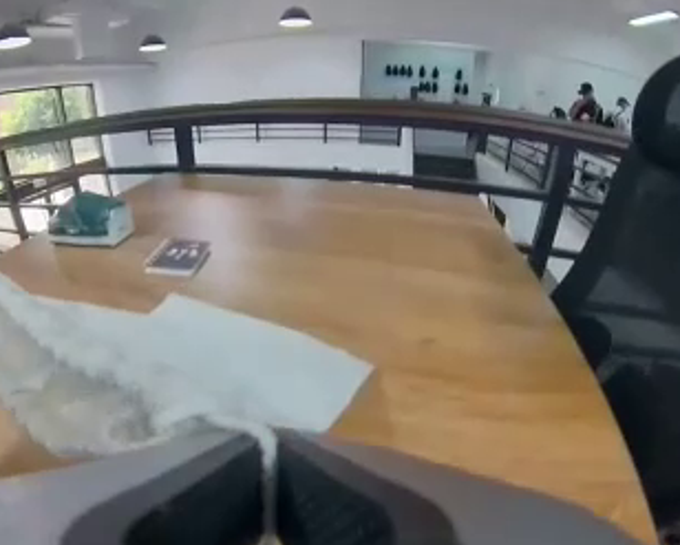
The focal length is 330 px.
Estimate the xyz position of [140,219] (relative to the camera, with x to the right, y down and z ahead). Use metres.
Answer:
(-0.431, -0.117, 0.637)

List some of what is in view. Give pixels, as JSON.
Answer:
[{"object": "thin white drawstring", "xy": [270, 453]}]

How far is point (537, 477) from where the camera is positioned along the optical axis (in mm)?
238

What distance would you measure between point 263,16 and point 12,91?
4.65m

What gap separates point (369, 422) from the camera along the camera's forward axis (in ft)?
0.91

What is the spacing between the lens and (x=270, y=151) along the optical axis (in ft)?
20.95

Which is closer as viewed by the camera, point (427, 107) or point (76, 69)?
point (427, 107)

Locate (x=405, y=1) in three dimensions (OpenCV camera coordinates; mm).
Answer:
(1250, -4455, 4683)

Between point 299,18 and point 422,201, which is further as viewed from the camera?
point 299,18

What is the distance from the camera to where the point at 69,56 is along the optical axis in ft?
12.83

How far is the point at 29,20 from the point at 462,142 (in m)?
7.58

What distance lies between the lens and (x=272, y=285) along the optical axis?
17.84 inches

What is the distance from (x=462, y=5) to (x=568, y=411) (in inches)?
256.62

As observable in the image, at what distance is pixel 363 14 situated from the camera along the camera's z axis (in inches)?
192.68

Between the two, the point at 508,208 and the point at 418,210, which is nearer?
the point at 418,210

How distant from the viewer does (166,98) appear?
5.89 meters

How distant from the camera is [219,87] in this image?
5775mm

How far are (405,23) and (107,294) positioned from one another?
6.41 m
